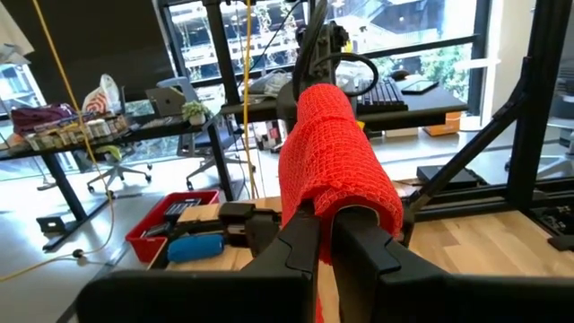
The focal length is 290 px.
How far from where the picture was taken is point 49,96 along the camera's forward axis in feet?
11.27

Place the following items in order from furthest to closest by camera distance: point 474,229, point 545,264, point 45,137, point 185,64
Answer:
point 185,64
point 45,137
point 474,229
point 545,264

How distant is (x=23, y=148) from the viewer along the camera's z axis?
6.656 ft

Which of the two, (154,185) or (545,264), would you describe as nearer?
(545,264)

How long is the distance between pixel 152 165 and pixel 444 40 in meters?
3.63

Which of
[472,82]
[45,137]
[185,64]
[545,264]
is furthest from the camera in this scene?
[185,64]

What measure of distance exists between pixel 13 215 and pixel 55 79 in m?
1.60

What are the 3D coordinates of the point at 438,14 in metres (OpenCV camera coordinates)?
(1.529, -1.543, 2.951)

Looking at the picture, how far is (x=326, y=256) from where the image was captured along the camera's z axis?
0.10 m

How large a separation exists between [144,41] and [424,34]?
307.3 centimetres

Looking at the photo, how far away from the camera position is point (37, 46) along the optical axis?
10.545 feet

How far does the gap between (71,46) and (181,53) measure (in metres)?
1.16

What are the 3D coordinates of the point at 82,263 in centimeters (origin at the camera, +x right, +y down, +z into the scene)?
(-156.5, 74.7, 217.0)

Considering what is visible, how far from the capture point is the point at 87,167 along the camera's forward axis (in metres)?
3.48

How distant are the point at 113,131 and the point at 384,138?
2.63 metres

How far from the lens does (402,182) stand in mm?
733

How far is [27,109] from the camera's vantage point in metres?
2.18

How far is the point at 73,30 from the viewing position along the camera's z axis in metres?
3.10

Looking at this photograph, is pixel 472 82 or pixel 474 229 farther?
pixel 472 82

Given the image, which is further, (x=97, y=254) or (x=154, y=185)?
(x=154, y=185)

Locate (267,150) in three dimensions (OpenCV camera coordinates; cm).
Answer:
(-28.0, -18.5, 372.7)

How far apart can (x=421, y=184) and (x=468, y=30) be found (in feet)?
9.87

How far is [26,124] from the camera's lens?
2128 mm
